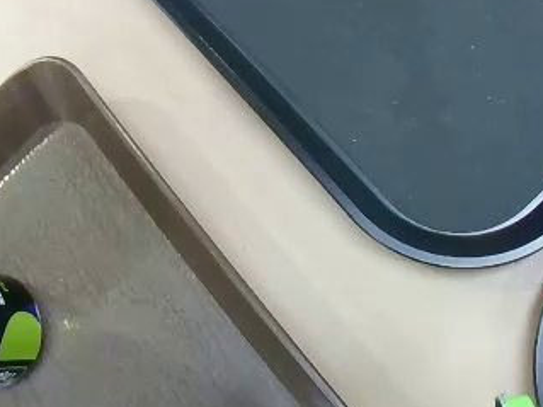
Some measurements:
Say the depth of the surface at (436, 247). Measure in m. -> 0.233 metres
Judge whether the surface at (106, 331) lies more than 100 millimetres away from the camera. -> Yep
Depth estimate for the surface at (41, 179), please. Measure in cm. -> 27.4 centimetres
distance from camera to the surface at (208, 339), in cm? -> 24.5 centimetres
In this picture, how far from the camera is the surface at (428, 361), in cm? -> 22.7 centimetres
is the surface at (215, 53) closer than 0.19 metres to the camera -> Nope
